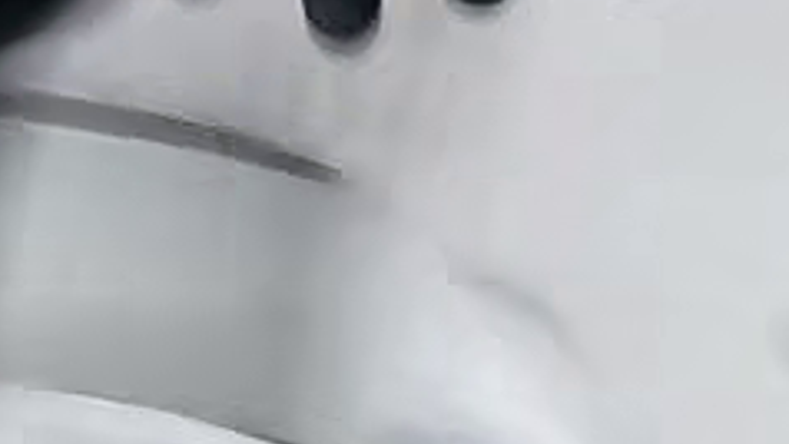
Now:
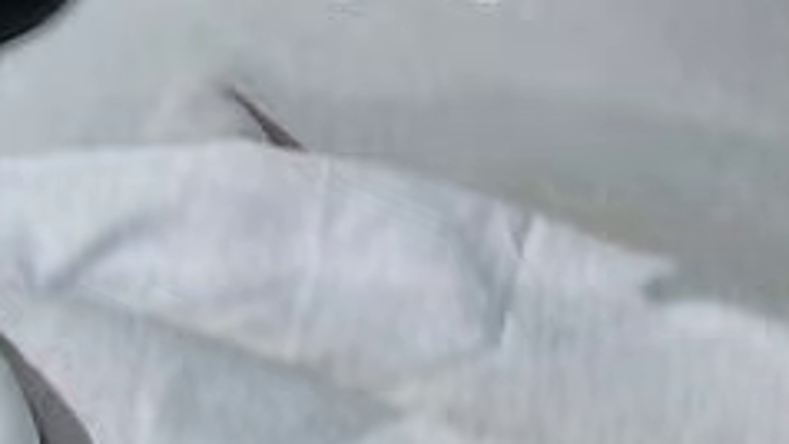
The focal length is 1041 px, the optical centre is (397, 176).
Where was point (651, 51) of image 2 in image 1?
[56, 254]
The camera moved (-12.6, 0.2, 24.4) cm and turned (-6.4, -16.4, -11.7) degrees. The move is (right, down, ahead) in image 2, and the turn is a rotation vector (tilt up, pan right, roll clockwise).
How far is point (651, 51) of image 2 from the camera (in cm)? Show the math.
In image 1: (56, 254)
Lens distortion: small
Without the rotation = (56, 254) rotated by (6.4, 16.4, 11.7) degrees = (367, 99)
Shift in x = 367 - 651 = -284 px
Pixels from centre = 367 - 397 = -30 px
Depth = (focal length * move right - pixels from centre * move ahead) / shift = (1041 * (-12.6) - (-30) * 24.4) / (-284) = (-13116.6 - (-732)) / (-284) = -12384.6 / (-284) = 43.6 cm
